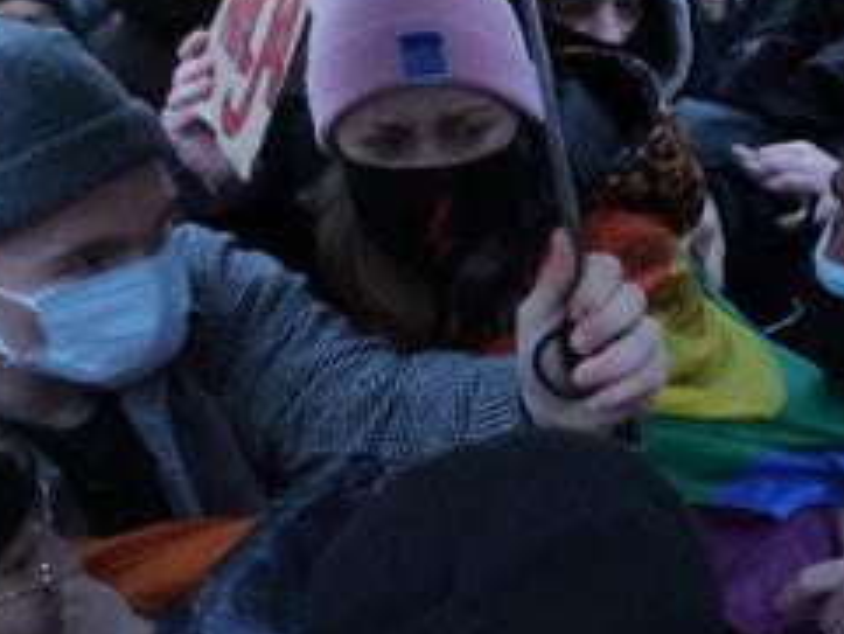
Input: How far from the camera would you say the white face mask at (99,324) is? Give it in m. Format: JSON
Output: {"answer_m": 1.572}
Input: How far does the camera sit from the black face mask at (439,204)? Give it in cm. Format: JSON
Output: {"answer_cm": 175.7}
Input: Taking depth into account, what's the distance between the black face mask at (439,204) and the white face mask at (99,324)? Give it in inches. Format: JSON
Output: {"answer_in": 11.8}
